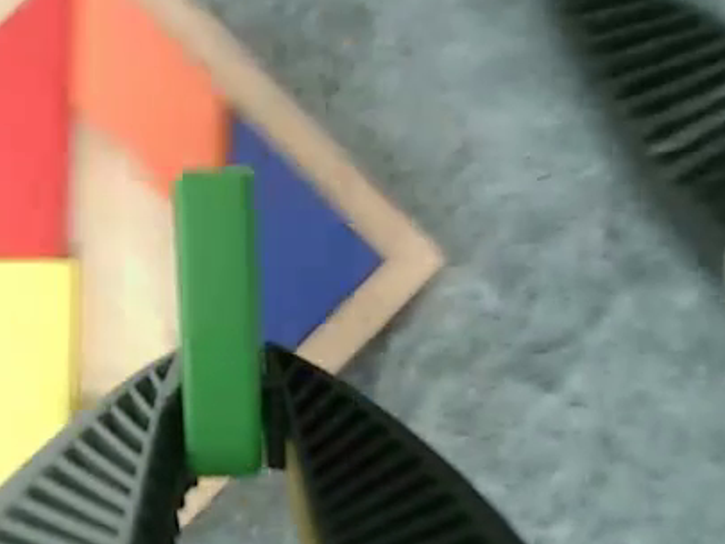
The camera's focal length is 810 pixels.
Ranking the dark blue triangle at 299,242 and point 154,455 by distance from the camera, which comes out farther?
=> The dark blue triangle at 299,242.
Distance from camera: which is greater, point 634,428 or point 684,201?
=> Point 634,428.
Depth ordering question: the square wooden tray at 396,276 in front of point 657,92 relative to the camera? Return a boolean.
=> False
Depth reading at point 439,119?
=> ~7.7 inches.
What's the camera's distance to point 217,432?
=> ~4.1 inches.
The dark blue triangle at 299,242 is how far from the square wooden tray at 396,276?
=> ~0.9 inches.
